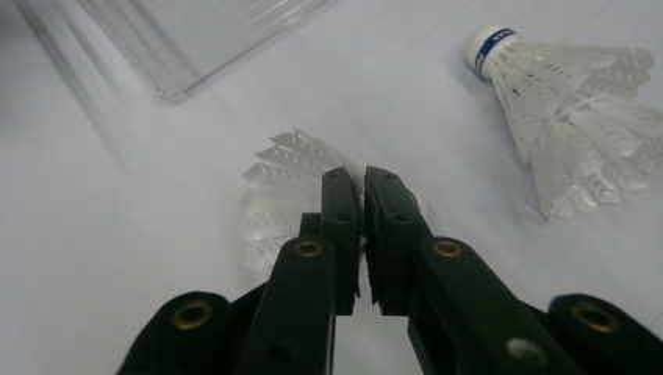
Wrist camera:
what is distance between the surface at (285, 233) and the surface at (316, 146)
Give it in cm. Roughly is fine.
4
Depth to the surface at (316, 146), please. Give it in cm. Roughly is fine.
15
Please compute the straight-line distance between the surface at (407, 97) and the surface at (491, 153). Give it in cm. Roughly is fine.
6
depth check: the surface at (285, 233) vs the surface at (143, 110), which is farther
surface at (143, 110)
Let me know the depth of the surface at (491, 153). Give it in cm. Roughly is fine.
18
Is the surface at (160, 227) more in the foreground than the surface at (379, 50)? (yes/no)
Yes
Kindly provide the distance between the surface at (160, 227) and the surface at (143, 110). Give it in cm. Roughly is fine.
7
